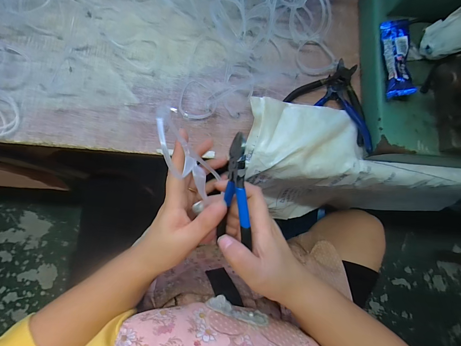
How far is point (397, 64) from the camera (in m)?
0.310
